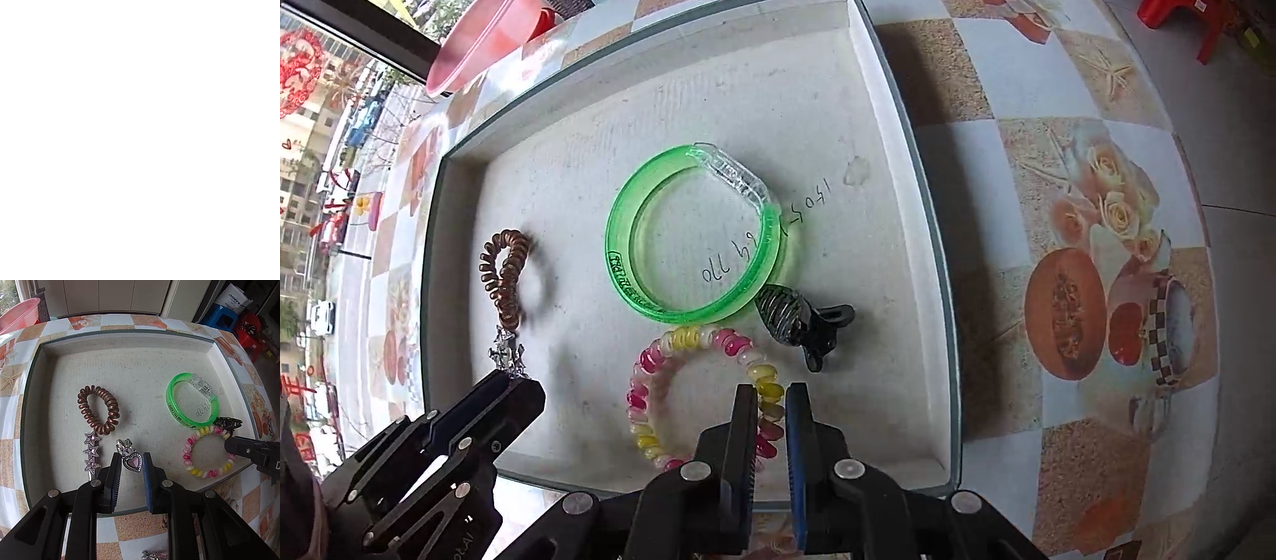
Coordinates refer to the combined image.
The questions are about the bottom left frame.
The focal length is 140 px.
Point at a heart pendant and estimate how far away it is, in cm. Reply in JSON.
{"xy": [132, 462], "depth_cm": 12.7}
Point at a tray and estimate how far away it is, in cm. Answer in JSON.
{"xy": [130, 341], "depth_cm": 18.4}
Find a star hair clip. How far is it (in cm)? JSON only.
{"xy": [91, 451], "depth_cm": 13.4}
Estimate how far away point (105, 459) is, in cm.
14.1
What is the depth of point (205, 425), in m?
0.152
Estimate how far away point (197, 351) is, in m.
0.215
